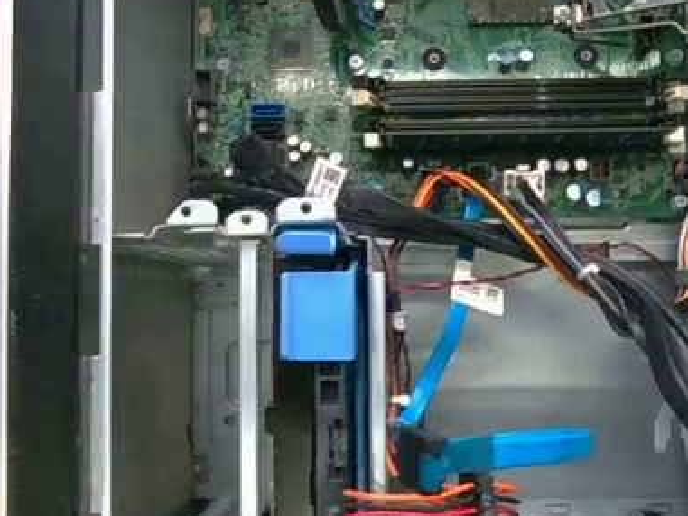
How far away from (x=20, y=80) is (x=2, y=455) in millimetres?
251

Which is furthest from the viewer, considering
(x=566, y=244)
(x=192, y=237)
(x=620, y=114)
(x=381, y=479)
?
(x=620, y=114)

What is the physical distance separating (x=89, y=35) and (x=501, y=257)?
0.205 metres

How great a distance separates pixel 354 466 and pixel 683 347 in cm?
13.7

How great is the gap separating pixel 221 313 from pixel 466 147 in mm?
149

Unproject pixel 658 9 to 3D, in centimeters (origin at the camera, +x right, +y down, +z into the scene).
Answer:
(15.2, -12.0, 34.0)

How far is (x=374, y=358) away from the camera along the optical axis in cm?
22.0

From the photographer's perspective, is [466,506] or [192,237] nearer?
[466,506]

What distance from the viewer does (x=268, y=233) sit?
0.706 feet

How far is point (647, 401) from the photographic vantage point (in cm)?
35.0

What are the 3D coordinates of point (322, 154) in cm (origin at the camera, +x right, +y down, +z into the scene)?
(-1.0, -5.1, 35.6)

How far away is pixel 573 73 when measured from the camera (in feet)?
1.143

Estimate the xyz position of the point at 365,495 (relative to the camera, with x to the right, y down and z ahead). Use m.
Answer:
(0.007, 0.070, 0.208)

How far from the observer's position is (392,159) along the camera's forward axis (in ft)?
1.152

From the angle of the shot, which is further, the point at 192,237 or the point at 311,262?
the point at 192,237

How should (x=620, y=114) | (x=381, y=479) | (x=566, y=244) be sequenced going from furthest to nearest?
(x=620, y=114), (x=566, y=244), (x=381, y=479)

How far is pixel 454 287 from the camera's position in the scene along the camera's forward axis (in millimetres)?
300

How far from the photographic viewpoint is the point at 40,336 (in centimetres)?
20.2

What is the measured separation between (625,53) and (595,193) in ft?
0.243

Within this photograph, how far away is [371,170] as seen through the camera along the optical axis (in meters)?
0.353

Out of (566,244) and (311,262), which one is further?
(566,244)

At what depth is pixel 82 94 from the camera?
0.209 meters

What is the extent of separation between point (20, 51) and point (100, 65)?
0.021 m
